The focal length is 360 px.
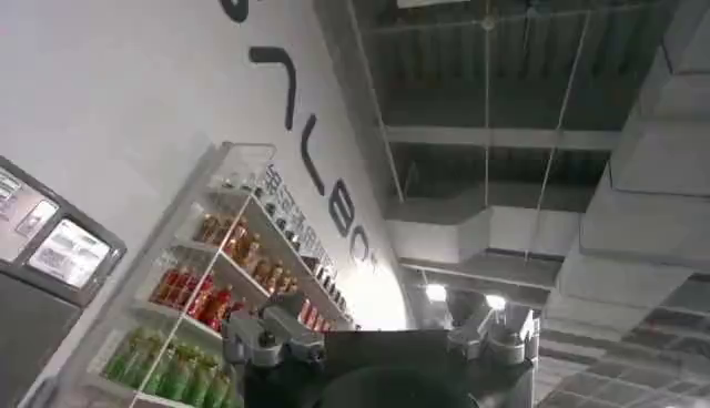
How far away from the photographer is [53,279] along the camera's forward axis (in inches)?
25.81

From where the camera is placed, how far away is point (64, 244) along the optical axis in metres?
0.66

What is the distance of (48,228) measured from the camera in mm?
633

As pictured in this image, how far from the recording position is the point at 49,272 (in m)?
0.65
